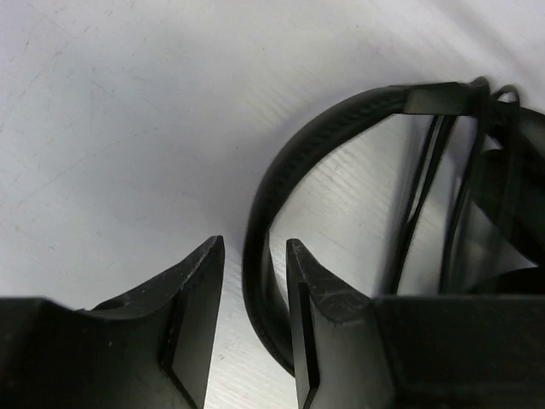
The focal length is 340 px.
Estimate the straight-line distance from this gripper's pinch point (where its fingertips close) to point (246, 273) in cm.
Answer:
2.7

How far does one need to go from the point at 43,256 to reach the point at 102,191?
4.8cm

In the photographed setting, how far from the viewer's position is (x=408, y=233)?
0.618 ft

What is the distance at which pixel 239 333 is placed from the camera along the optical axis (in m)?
0.195

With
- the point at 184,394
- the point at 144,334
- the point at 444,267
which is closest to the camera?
the point at 144,334

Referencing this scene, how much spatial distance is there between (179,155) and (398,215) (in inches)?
4.80

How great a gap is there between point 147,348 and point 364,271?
0.497 feet

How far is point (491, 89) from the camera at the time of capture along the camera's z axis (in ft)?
0.566

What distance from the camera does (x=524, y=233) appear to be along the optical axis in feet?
0.583

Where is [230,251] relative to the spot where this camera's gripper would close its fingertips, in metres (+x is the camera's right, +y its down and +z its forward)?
(-0.014, 0.007, 0.032)

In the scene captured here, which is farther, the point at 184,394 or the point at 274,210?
the point at 274,210

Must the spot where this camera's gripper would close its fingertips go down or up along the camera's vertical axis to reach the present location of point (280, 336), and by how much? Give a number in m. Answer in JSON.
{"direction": "down", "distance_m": 0.053}

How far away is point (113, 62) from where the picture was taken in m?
0.154

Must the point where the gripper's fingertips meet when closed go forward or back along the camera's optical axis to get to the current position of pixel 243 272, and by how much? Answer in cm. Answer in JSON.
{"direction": "forward", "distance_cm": 2.2}

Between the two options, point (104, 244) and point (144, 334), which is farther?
point (104, 244)

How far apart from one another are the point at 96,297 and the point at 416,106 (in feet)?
0.625

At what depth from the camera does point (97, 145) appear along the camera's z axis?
6.38 inches

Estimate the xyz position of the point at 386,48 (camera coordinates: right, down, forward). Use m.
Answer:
(0.059, -0.078, 0.163)

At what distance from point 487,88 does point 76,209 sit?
0.218 metres

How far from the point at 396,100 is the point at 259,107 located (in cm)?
6.4

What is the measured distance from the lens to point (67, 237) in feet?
0.563

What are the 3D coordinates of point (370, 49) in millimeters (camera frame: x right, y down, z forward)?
(51, -77, 162)

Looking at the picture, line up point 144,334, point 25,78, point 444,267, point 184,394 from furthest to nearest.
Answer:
point 444,267 > point 25,78 > point 184,394 > point 144,334

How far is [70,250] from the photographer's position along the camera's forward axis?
0.173 m

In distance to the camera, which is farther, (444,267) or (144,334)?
(444,267)

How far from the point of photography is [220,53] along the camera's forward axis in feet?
0.514

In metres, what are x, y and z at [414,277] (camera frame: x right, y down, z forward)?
(0.087, 0.041, 0.196)
